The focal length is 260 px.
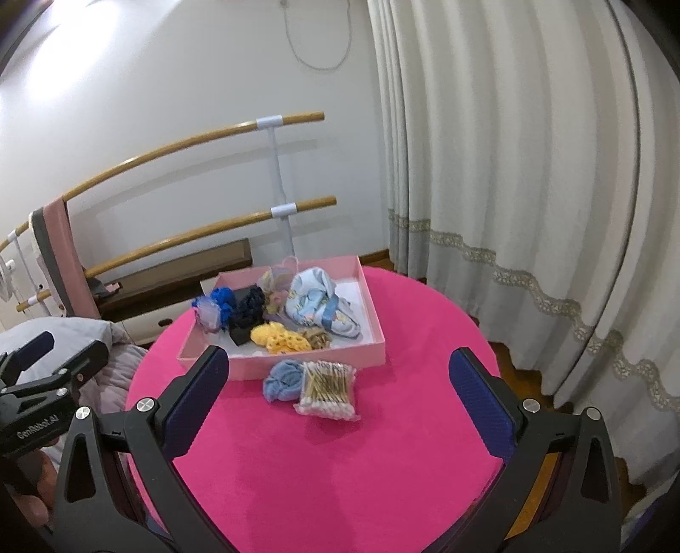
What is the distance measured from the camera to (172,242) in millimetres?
1189

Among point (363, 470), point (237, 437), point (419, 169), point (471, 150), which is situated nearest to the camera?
point (363, 470)

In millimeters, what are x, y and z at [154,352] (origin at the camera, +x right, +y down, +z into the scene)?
(-338, 145, 386)

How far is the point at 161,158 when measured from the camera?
3.996 ft

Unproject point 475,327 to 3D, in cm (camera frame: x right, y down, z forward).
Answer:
(22.6, 8.6, 37.7)

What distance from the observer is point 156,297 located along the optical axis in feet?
4.191

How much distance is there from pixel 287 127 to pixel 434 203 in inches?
39.67

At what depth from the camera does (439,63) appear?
35.26 inches

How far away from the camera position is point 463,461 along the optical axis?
0.203 metres

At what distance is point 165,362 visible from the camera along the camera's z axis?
36.5cm

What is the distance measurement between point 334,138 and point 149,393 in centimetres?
171.9

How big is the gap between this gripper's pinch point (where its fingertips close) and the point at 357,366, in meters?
0.224

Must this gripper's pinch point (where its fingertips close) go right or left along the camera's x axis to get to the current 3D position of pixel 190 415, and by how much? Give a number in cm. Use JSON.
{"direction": "left", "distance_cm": 5.2}

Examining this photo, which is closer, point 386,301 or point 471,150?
point 386,301

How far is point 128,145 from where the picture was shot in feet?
3.575

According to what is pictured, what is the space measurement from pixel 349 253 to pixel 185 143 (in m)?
1.413

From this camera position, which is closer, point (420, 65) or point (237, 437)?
point (237, 437)

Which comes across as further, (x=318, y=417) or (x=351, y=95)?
(x=351, y=95)

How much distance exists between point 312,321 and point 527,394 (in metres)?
1.157

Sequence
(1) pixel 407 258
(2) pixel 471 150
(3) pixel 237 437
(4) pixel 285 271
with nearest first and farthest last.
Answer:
(3) pixel 237 437
(4) pixel 285 271
(2) pixel 471 150
(1) pixel 407 258

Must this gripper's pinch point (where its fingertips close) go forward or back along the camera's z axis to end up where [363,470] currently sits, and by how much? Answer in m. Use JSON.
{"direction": "forward", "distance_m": 0.089}

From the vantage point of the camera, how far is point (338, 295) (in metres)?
0.495

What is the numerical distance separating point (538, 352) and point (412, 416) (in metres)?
1.030

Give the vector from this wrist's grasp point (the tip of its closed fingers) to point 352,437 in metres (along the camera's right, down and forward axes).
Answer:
(0.018, 0.148, 0.126)

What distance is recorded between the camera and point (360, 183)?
1.816 metres

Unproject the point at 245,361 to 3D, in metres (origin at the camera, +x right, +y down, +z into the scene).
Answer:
(-0.119, 0.114, 0.317)

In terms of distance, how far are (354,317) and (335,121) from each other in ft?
5.164
